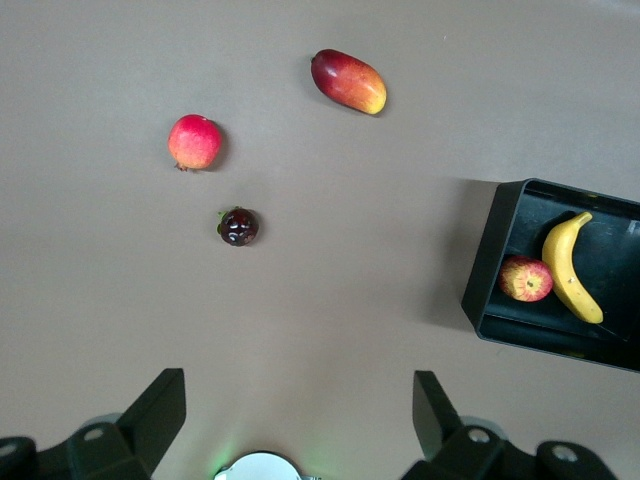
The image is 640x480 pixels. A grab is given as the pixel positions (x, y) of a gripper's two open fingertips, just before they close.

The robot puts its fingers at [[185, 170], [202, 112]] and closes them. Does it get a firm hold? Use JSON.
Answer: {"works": true}

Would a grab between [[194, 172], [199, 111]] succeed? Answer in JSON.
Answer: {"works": true}

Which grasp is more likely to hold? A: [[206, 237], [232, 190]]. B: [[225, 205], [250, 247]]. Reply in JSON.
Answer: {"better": "B", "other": "slips"}

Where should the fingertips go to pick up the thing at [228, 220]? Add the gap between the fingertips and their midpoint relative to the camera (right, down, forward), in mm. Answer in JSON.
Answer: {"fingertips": [[225, 205], [254, 245]], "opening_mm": 78, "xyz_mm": [-134, -30, 626]}

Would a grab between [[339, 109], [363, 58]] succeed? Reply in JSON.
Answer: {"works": true}

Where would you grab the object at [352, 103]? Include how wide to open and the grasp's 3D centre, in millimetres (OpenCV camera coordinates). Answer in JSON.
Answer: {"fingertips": [[338, 110], [359, 54]], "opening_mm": 84, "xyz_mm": [38, -239, 572]}

